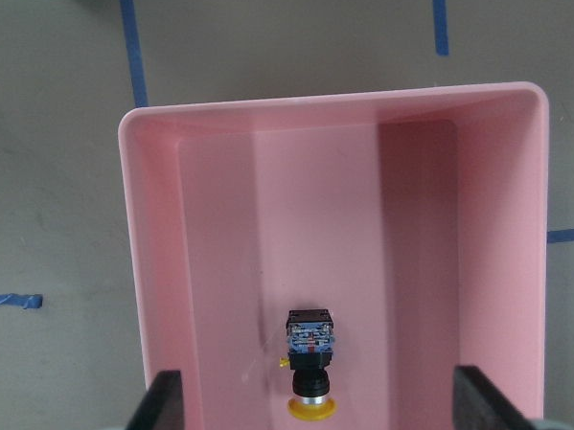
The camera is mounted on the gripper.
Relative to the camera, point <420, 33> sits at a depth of 13.3 inches.
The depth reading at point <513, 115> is 10.9 inches.
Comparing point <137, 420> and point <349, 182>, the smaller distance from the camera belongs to point <137, 420>.
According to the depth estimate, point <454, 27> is 13.3 inches from the camera.
